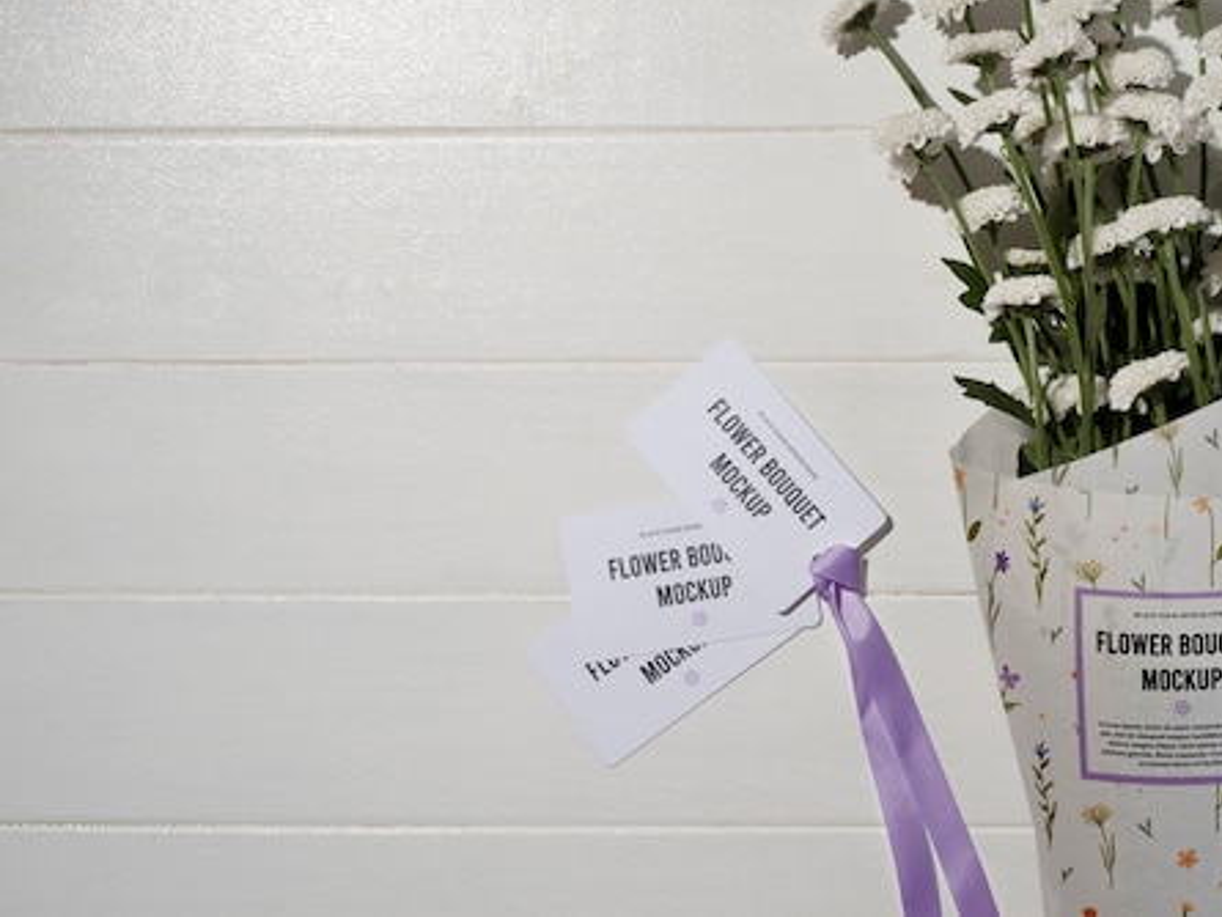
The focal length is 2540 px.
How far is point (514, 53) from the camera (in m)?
0.997
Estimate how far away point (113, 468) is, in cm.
101.1
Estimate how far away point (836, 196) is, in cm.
99.3
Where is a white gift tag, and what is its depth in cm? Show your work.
Position in the image: (756, 473)
Edges: (674, 385), (822, 550)
Span in the image = sqrt((822 - 674)^2 + (550 - 385)^2) = 222 px
Physical span: about 8.7 cm
Distance from the camera = focal length * physical span / span in the image = 2540 * 8.7 / 222 = 99.5 cm
